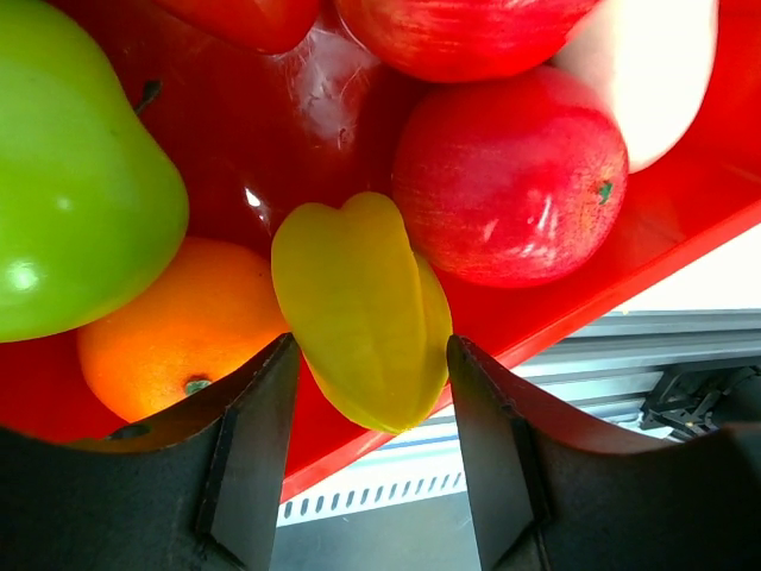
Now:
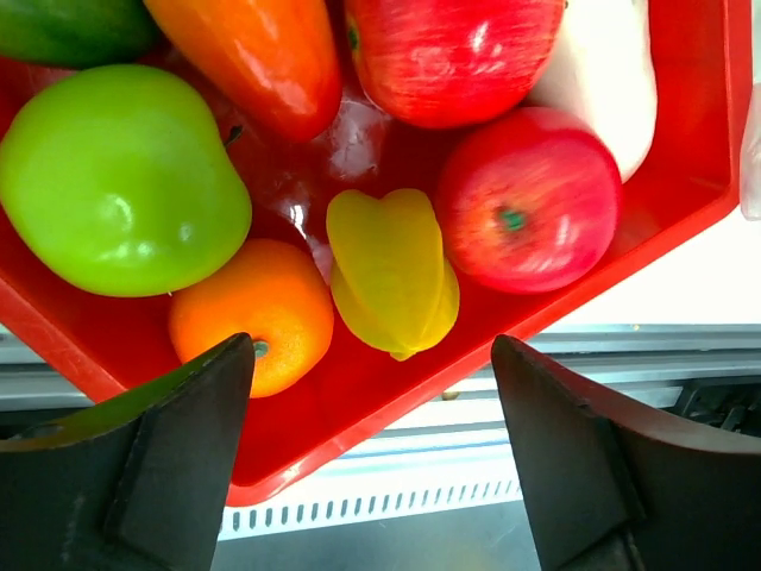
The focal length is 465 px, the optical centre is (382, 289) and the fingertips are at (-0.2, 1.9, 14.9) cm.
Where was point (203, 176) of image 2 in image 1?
[101, 157]
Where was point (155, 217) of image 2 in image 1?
[31, 228]
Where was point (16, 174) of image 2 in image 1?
out of view
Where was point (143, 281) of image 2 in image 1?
[28, 321]
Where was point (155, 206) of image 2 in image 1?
[27, 211]
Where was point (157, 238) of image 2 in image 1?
[41, 261]
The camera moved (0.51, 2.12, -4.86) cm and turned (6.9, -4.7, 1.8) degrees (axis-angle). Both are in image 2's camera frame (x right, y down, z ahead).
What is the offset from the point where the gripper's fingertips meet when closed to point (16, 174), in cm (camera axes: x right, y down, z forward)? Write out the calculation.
Match in image 1: out of view, so can't triangulate
Depth by eye ~ 13.6 cm
Right of the camera ~ -10.9 cm
Down from the camera ~ -3.4 cm
From the fingertips = (right, down, depth) - fingertips = (-10.9, -3.4, 13.6) - (-0.2, 1.9, 14.9) = (-10.7, -5.3, -1.3) cm
Is that point where the fingertips would close? no
